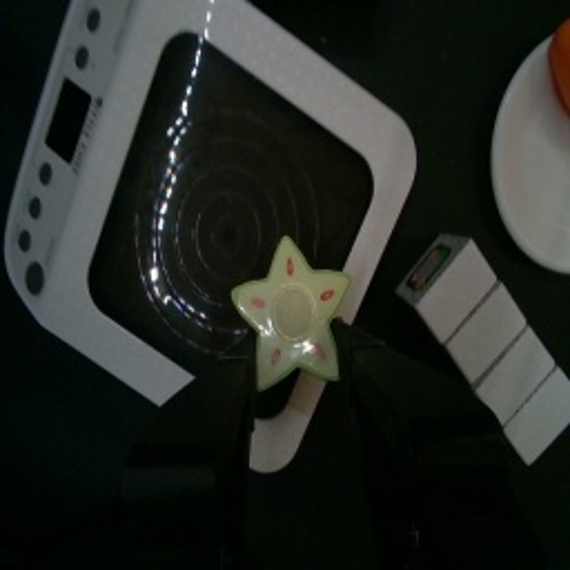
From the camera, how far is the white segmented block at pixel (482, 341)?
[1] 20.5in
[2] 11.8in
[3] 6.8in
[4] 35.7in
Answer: 3
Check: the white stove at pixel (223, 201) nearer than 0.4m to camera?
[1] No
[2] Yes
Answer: 2
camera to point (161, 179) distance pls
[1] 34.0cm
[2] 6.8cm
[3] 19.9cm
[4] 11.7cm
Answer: 3
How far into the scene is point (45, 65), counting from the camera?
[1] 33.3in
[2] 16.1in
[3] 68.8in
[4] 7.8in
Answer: 4
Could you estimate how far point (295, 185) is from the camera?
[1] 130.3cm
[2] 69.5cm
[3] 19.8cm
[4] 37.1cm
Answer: 3
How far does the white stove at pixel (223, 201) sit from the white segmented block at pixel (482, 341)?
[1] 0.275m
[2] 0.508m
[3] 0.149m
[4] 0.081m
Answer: 3
